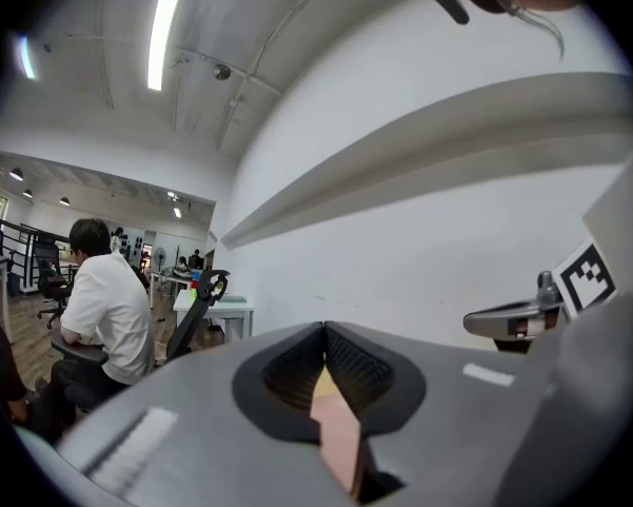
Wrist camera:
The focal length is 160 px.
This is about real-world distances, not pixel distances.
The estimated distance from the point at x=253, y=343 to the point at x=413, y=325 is 446 mm.
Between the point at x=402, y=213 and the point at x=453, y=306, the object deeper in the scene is the point at x=402, y=213.
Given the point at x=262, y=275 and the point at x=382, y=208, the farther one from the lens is the point at x=262, y=275.
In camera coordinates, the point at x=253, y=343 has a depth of 79 mm.
